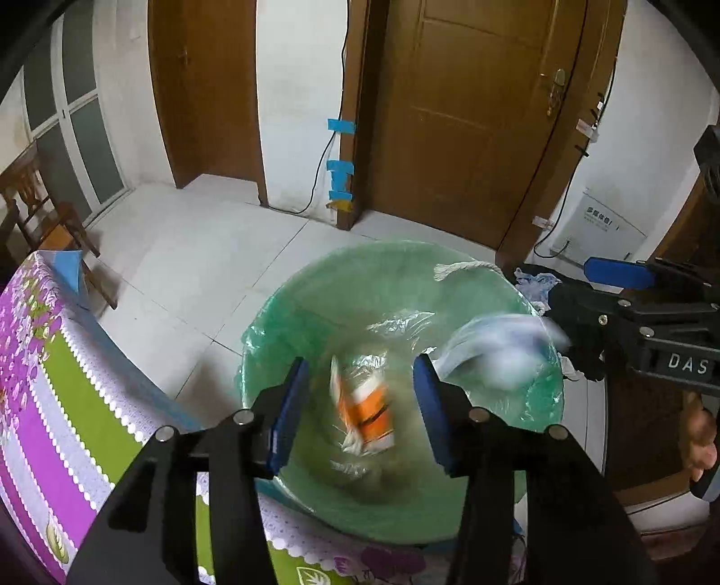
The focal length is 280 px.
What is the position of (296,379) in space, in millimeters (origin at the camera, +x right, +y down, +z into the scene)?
(-26, 32, 103)

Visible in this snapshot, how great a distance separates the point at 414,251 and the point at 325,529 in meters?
0.23

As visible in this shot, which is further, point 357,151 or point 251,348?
point 357,151

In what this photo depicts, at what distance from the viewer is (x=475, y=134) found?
0.97m

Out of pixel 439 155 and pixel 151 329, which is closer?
pixel 151 329

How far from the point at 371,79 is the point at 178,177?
1501mm

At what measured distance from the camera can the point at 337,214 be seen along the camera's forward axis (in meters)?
1.30

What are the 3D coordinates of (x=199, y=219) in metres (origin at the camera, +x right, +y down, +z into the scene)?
(-0.949, -0.456, 1.358)

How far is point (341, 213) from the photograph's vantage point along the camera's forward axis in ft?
4.23

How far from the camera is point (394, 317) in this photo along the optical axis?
1.013 ft

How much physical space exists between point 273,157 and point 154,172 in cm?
128.3

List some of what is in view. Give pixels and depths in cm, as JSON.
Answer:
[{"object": "green plastic liner", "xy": [314, 296], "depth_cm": 23.7}]

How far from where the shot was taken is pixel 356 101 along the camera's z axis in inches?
33.30

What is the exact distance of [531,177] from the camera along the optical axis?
1006 millimetres

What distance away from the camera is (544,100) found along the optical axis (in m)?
0.72

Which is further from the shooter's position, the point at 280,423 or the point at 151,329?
the point at 151,329

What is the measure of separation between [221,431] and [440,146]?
1.30 metres

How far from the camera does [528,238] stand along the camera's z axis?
0.99 m
